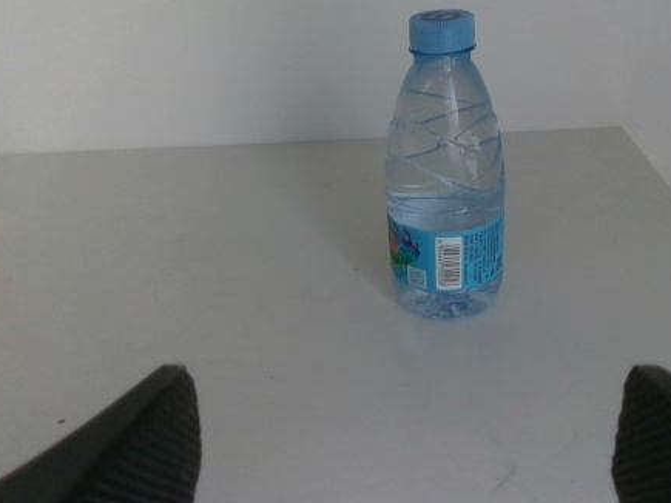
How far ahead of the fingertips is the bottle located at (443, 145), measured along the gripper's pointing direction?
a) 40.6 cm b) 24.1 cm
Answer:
b)
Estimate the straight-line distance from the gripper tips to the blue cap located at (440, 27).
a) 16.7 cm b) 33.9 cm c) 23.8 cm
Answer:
c)
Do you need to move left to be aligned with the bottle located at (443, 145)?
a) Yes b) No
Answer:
b)
